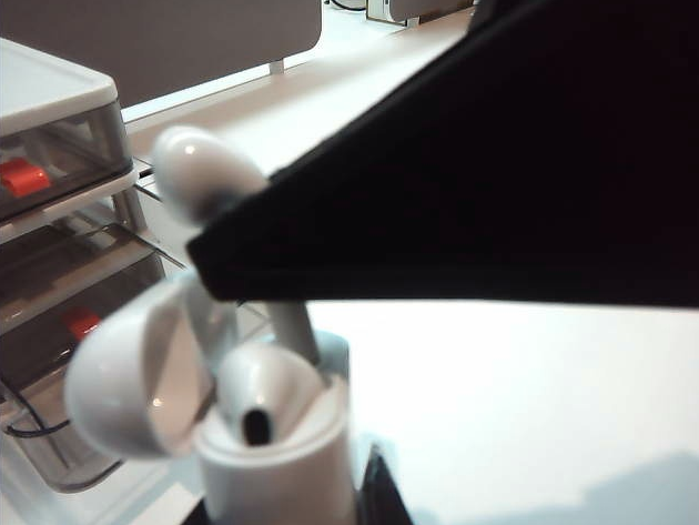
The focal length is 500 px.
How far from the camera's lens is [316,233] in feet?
0.224

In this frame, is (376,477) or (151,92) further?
(151,92)

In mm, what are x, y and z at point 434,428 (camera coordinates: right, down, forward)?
(47, 93, 279)

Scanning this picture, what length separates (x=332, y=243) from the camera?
0.068m

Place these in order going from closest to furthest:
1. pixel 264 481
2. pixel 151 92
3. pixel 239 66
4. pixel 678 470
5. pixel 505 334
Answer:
1. pixel 264 481
2. pixel 678 470
3. pixel 505 334
4. pixel 151 92
5. pixel 239 66

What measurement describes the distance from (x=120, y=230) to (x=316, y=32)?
1.957ft

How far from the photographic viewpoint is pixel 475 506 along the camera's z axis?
0.802 feet

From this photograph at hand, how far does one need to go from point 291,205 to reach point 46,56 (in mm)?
316

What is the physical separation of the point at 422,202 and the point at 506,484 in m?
0.235

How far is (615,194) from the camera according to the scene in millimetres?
60

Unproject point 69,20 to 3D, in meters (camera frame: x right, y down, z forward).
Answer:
(-0.279, -0.242, 0.510)

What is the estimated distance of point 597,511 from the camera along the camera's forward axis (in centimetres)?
24.2

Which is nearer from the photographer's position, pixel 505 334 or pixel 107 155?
pixel 107 155

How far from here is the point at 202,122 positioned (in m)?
0.633

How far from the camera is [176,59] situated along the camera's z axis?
24.74 inches

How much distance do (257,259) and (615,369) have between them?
12.09 inches

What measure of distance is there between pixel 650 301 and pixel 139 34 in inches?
25.19

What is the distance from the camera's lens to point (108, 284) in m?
0.311

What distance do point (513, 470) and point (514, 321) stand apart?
0.375ft

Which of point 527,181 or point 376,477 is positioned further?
point 376,477

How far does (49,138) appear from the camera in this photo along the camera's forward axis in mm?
255

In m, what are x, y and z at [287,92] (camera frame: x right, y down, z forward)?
(-0.087, -0.241, 0.720)

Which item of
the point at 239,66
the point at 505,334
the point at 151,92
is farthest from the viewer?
the point at 239,66
